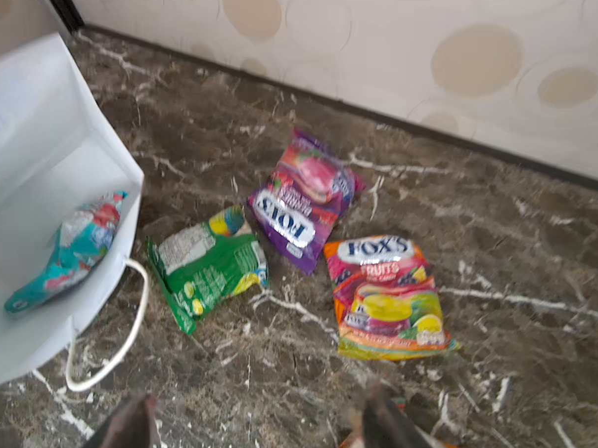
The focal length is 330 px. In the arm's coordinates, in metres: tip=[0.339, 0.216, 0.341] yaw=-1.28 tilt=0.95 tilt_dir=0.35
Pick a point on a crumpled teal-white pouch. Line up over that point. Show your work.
Crumpled teal-white pouch: pixel (73, 250)
Spot straight below the gripper: (279, 408)
Error right in the image: about -0.188 m
Error up in the image: about 0.123 m
Image right, in the arm's axes = (cos(yaw), sin(yaw)) = (cos(-1.28), sin(-1.28)) = (0.287, -0.958)
Image up, in the arm's axes = (-sin(yaw), cos(yaw)) = (0.958, 0.287)
Move = error right * image right + error up * image up = -0.188 * (0.287, -0.958) + 0.123 * (0.958, 0.287) = (0.064, 0.215) m
Goal = tip + move = (0.339, 0.216) + (0.064, 0.215) = (0.403, 0.431) m
Distance to move = sqrt(0.064^2 + 0.215^2) = 0.224 m
Lined up already (within 0.02 m)? 0.224 >= 0.02, so no
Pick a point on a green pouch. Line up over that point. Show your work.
Green pouch: pixel (209, 267)
Spot straight below the gripper: (279, 408)
Error right in the image: about -0.081 m
Error up in the image: about 0.145 m
Image right, in the arm's axes = (cos(yaw), sin(yaw)) = (cos(-1.28), sin(-1.28)) = (0.287, -0.958)
Image up, in the arm's axes = (-sin(yaw), cos(yaw)) = (0.958, 0.287)
Move = error right * image right + error up * image up = -0.081 * (0.287, -0.958) + 0.145 * (0.958, 0.287) = (0.116, 0.119) m
Goal = tip + move = (0.339, 0.216) + (0.116, 0.119) = (0.455, 0.335) m
Distance to move = sqrt(0.116^2 + 0.119^2) = 0.166 m
Lined up already (within 0.02 m)? 0.166 >= 0.02, so no
